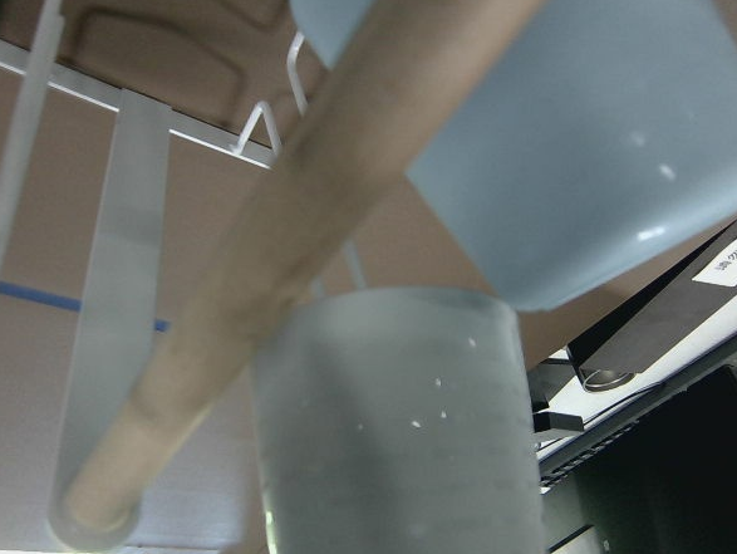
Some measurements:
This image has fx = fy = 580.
which is nearer, point (496,403) or the cup located at (584,126) -> the cup located at (584,126)
depth from camera for the frosted white cylinder located at (396,451)
Answer in m. -> 0.104 m
Give the depth of the dowel located at (309,263) relative to the camera. Answer in m. -> 0.072 m
So how far is the dowel located at (309,263) from the frosted white cylinder located at (396,451) (m)? -> 0.048 m
If I'm looking through this camera, how far away is point (461,240) (m)? -> 0.118 m
Estimate depth: point (264,225). Answer in m. -> 0.069 m
Where along the depth axis is point (58,76), counting from the camera (m)? -> 0.217 m
Between point (89,447) and point (28,27), which is further from where the shot was taken? -> point (28,27)
